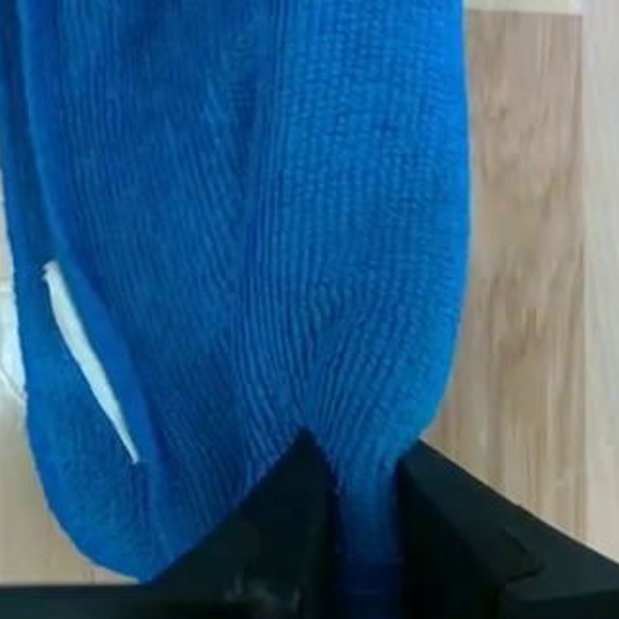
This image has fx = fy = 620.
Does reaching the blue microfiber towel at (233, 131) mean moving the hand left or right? left
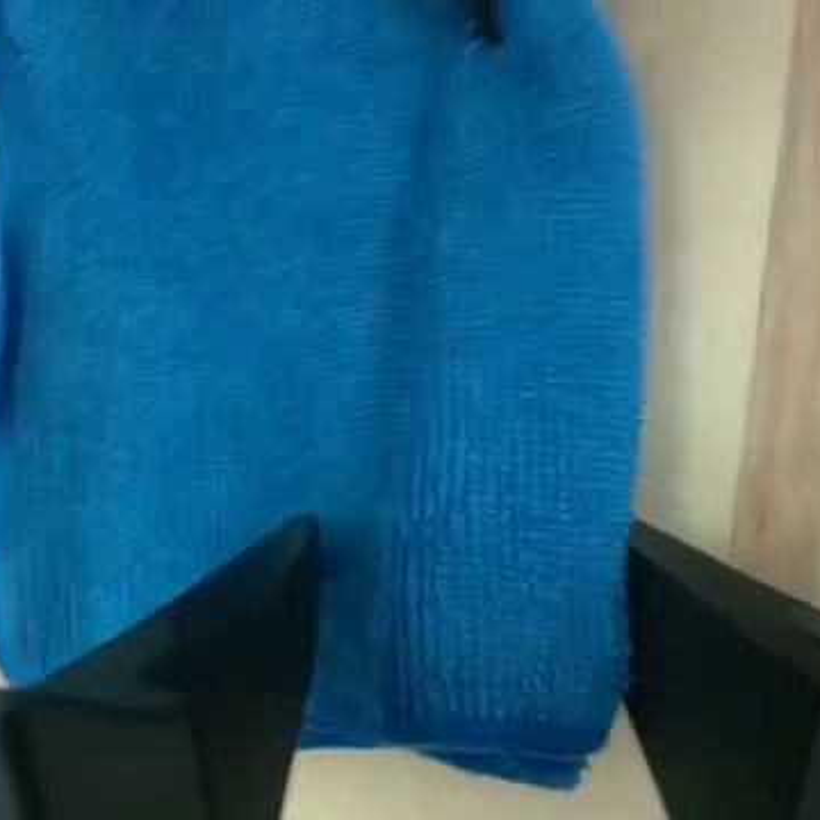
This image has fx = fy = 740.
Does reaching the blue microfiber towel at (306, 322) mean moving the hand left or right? left
